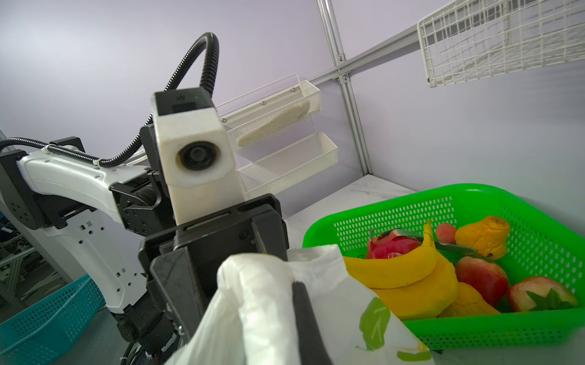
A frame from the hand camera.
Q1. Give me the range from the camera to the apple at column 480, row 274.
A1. 0.301 m

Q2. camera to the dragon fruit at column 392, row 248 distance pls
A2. 0.350 m

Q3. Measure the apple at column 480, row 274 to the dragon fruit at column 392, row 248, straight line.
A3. 0.118 m

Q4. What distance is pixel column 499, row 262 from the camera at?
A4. 0.344 m

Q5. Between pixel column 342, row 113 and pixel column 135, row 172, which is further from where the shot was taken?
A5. pixel column 342, row 113

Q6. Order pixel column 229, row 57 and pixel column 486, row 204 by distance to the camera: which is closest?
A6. pixel column 486, row 204

